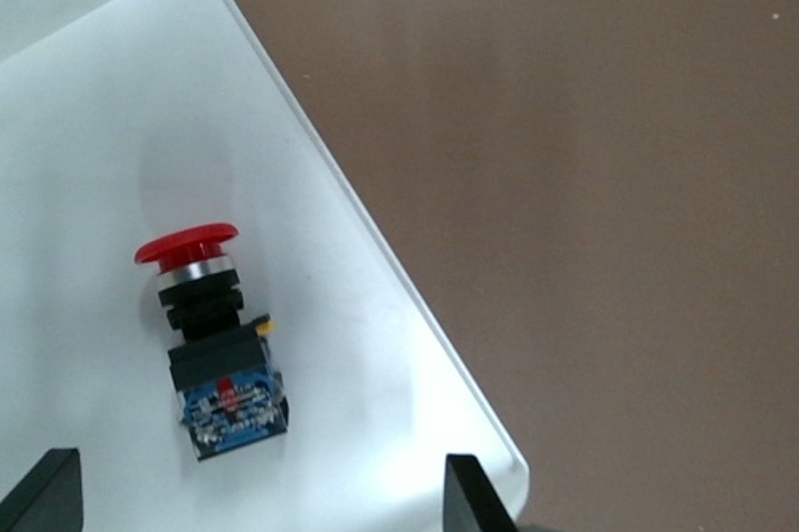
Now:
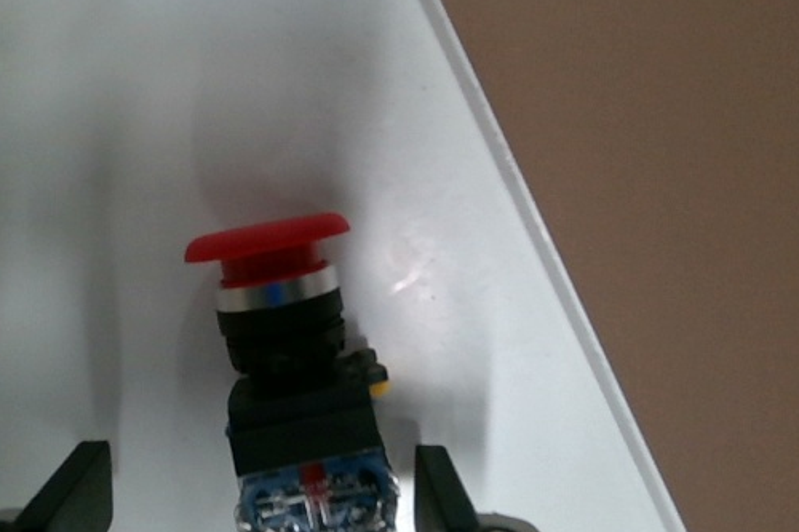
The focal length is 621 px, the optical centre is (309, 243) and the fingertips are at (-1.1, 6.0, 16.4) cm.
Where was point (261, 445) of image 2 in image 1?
[190, 370]
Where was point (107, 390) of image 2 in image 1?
[94, 359]
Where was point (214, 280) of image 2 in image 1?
[156, 273]
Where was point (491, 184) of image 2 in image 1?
[336, 199]
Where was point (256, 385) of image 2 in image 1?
[185, 334]
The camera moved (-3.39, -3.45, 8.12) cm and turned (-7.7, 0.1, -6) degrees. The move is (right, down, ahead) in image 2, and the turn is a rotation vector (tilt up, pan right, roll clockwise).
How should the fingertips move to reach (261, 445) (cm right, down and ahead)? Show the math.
In image 1: (190, 370)
Lens distortion: small
With the camera's turn undone = (190, 370) rotated by (7.7, -0.1, 6) degrees = (183, 272)
Shift in y = 272 - 445 = -173 px
Pixels from centre = 272 - 243 = 29 px
Depth = (focal length * move down - pixels from centre * move ahead) / shift = (621 * (-3.45) - 29 * 8.12) / (-173) = (-2142.45 - 235.48) / (-173) = -2377.93 / (-173) = 13.7 cm
Right of the camera = (x - centre x) * depth / focal length = (261 - 309) * 13.7 / 621 = -1.1 cm
Down from the camera = (y - centre y) * depth / focal length = (445 - 243) * 13.7 / 621 = 4.5 cm
From the fingertips = (right, down, depth) - fingertips = (-1.1, 4.5, 13.7) - (-1.1, 6.0, 16.4) = (0.0, -1.5, -2.7) cm
Between the fingers? maybe
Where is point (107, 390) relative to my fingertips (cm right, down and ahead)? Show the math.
In image 1: (94, 359)
Lens distortion: small
With the camera's turn undone = (94, 359) rotated by (7.7, -0.1, 6) degrees = (89, 252)
Shift in y = 252 - 390 = -138 px
Pixels from centre = 252 - 243 = 9 px
Depth = (focal length * move down - pixels from centre * move ahead) / shift = (621 * (-3.45) - 9 * 8.12) / (-138) = (-2142.45 - 73.08) / (-138) = -2215.53 / (-138) = 16.1 cm
Right of the camera = (x - centre x) * depth / focal length = (107 - 309) * 16.1 / 621 = -5.2 cm
Down from the camera = (y - centre y) * depth / focal length = (390 - 243) * 16.1 / 621 = 3.8 cm
From the fingertips = (right, down, depth) - fingertips = (-5.2, 3.8, 16.1) - (-1.1, 6.0, 16.4) = (-4.1, -2.2, -0.3) cm
Between the fingers? no
